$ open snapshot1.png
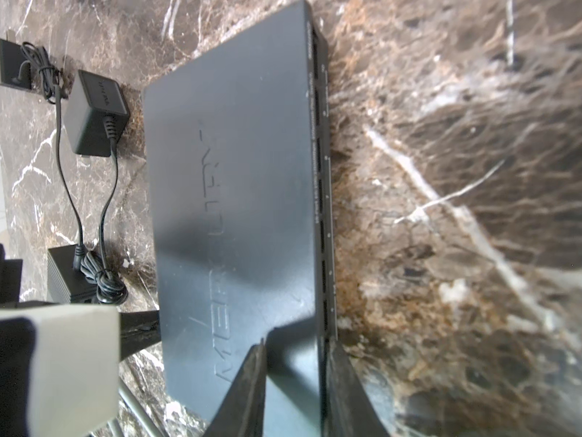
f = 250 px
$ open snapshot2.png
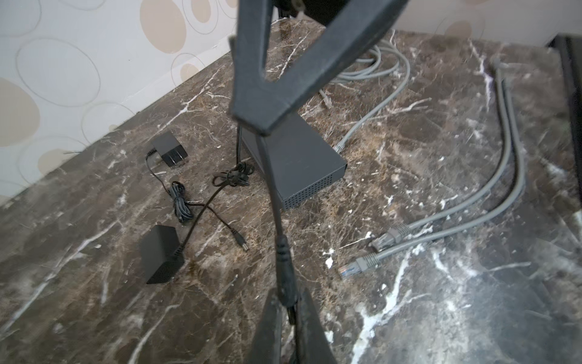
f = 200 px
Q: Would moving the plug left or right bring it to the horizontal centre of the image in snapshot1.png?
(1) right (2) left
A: (1) right
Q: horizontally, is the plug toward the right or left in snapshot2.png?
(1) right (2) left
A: (2) left
